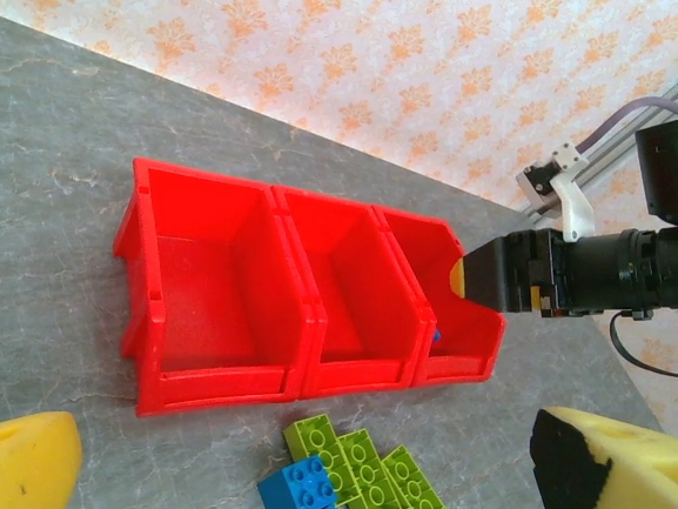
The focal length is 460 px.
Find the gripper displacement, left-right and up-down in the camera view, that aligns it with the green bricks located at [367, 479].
Right: 51 mm / down: 232 mm.
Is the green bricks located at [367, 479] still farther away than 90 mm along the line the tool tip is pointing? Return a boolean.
True
